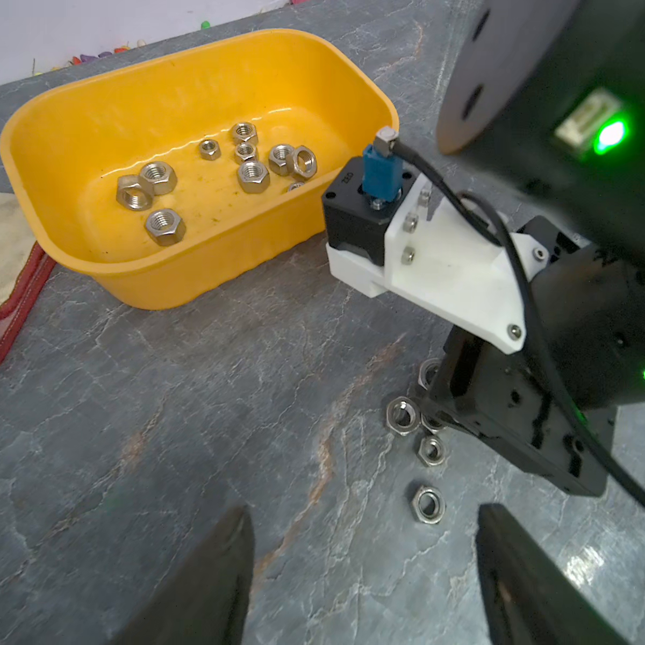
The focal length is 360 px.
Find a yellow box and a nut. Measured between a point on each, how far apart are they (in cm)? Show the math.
Yellow box: at (128, 117), depth ≈ 28.3 cm
Nut: at (254, 176), depth ≈ 31.3 cm
Difference in the image plane ≈ 9.5 cm
Depth difference = 31.3 − 28.3 = 3.0 cm
Straight-line distance = √(difference in the image plane² + depth difference²) = √(9.5² + 3.0²) = 10.0 cm
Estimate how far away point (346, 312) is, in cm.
27.1
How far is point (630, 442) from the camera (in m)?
0.248
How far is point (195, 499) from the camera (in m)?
0.208
